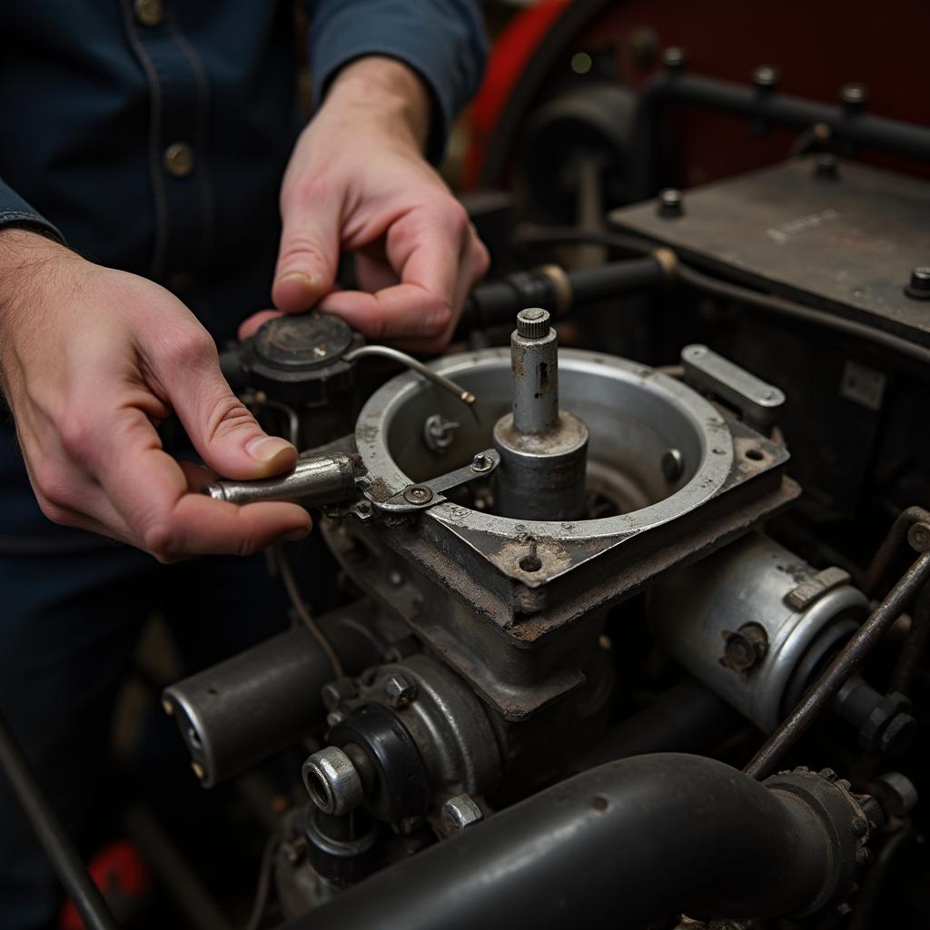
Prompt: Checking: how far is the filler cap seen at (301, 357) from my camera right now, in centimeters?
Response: About 60.2cm from the camera.

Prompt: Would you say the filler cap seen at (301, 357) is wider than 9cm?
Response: no

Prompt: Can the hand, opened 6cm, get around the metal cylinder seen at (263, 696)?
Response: yes

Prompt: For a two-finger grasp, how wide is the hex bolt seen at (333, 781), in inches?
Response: Somewhere near 1.0in.

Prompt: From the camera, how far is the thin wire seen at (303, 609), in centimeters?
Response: Its depth is about 61.4cm.

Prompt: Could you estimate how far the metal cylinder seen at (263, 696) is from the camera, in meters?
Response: Somewhere near 0.592m.

